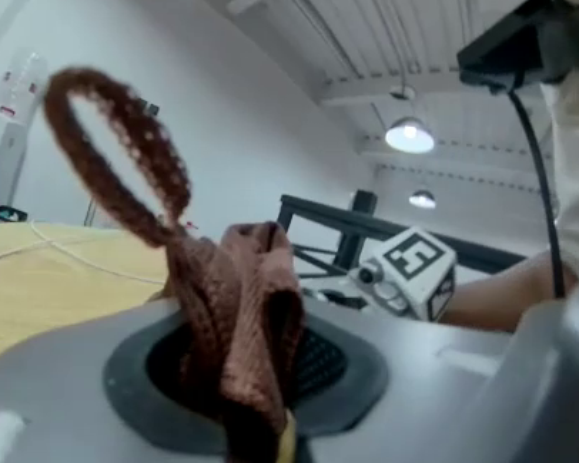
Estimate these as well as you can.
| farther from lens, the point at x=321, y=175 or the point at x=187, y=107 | the point at x=321, y=175 |
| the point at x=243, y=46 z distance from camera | 1.68 m |
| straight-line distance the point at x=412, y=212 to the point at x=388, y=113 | 2.72 m |
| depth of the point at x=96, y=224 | 1.25 m |
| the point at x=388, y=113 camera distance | 3.12 m |
